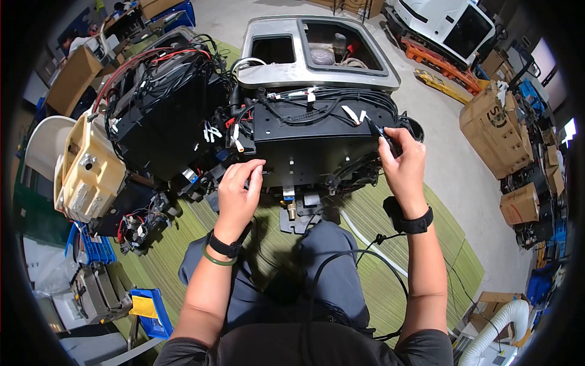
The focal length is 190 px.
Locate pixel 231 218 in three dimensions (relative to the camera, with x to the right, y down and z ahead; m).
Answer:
(-0.101, 0.058, 0.277)

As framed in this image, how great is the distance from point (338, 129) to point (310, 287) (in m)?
0.351

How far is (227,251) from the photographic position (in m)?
0.283

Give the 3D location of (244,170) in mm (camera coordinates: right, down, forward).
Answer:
(-81, -17, 281)

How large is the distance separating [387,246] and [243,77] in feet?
3.098

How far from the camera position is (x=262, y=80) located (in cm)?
33.7

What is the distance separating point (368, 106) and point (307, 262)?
369 mm

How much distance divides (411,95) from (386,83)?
1022mm

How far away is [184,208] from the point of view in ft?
2.852

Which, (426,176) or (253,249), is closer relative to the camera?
(253,249)

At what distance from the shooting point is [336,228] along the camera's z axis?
44.3cm

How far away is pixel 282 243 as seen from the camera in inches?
32.57

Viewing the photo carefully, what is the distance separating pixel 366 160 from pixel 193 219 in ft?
2.825

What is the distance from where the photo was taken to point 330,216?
0.798 m

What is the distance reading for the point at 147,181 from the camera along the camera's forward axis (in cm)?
60.0

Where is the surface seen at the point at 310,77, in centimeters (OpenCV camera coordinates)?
(2.7, -21.4, 34.5)

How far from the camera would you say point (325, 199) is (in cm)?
82.9

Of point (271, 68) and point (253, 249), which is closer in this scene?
point (271, 68)

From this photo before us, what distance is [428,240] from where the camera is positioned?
23.2 centimetres

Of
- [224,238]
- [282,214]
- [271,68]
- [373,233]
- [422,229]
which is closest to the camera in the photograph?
[422,229]

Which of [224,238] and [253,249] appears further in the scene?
[253,249]

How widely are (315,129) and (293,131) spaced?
0.037 meters

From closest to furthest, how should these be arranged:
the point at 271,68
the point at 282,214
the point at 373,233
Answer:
the point at 271,68, the point at 282,214, the point at 373,233
